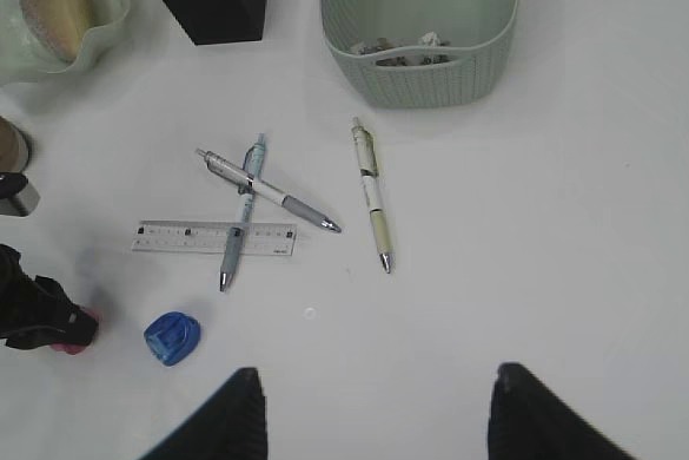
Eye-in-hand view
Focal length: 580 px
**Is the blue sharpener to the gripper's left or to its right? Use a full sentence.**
To bring the tool in line with the blue sharpener, nudge it left.

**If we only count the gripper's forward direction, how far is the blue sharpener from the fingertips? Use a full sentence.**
Looking down the gripper's axis, the fingertips are behind the blue sharpener by 12.4 inches.

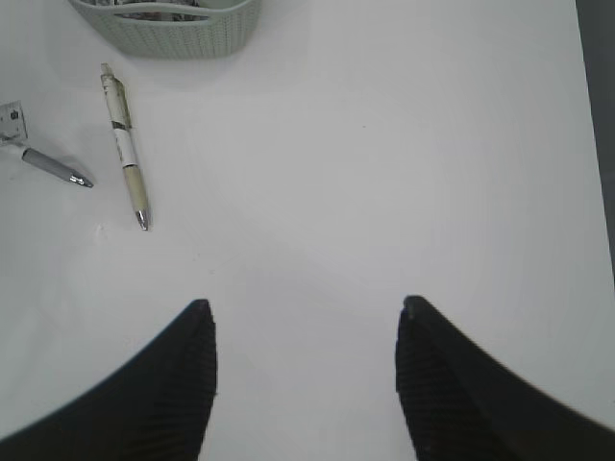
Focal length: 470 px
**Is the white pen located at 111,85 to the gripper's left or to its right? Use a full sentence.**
To bring the tool in line with the white pen located at 111,85, nudge it left.

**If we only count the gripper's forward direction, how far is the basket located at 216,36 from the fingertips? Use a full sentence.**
Looking down the gripper's axis, the fingertips are behind the basket by 11.9 inches.

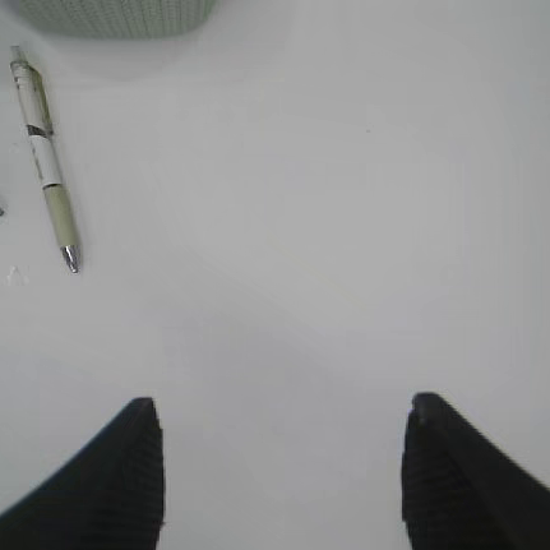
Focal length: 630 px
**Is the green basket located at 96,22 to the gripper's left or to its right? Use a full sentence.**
To bring the tool in line with the green basket, nudge it left.

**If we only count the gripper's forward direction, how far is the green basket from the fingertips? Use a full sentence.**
Looking down the gripper's axis, the fingertips are behind the green basket by 12.4 inches.

